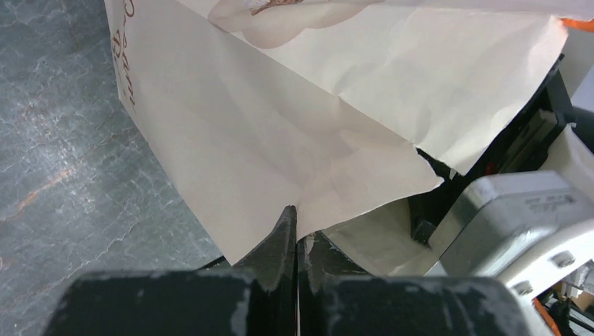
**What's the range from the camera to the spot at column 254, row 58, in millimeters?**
Approximately 151 mm

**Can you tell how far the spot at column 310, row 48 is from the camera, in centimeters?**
Approximately 13.3 cm

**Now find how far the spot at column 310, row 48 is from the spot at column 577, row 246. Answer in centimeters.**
Approximately 11.7 cm

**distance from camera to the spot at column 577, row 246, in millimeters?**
Approximately 94 mm

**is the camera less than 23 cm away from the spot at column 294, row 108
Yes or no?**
Yes

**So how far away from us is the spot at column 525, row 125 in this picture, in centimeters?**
Approximately 14.5 cm

